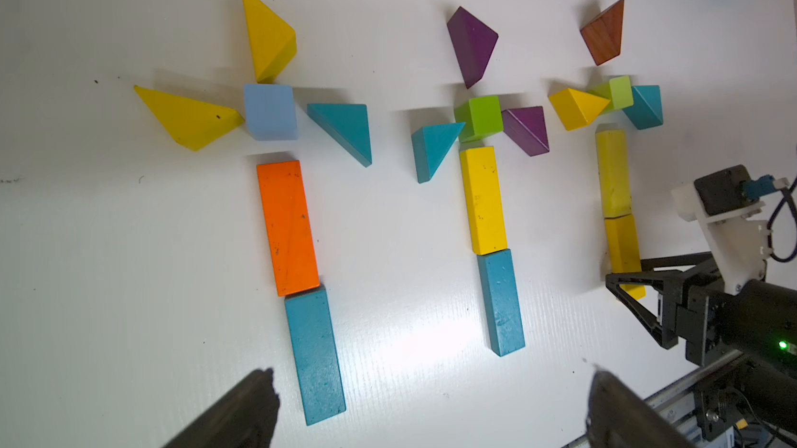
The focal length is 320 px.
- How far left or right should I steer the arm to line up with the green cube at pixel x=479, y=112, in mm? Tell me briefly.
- Something like 40 millimeters to the right.
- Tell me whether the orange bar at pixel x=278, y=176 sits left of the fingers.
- yes
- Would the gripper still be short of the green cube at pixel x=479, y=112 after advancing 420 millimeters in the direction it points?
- no
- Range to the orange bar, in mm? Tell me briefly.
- Maybe 229 millimeters.
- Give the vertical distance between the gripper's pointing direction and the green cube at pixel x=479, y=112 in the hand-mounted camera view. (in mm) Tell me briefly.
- That's 32 millimeters up, gripper frame.
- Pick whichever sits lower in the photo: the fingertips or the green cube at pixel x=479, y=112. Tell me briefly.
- In the photo, the fingertips appear lower than the green cube at pixel x=479, y=112.
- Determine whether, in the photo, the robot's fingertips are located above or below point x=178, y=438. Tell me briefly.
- The robot's fingertips appear above point x=178, y=438 in the photo.
